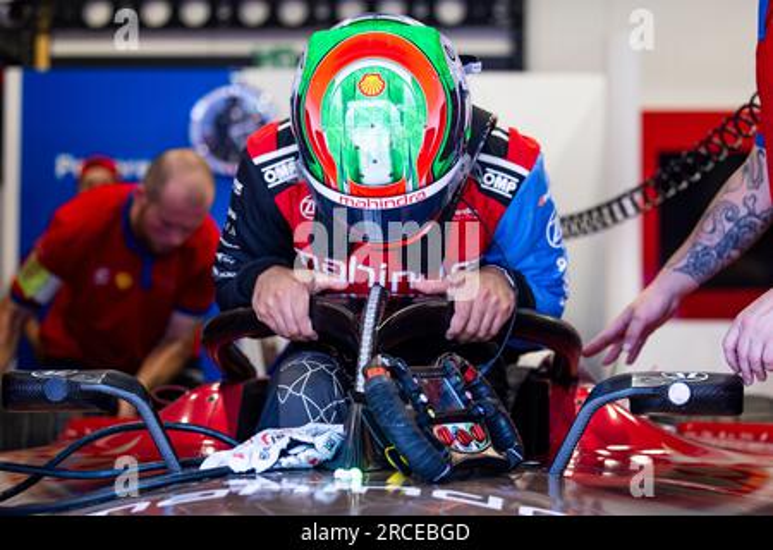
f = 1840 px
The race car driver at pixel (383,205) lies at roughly 2.56m from the camera.
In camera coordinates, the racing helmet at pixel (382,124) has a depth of 2.53m.
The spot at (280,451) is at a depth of 2.34m.
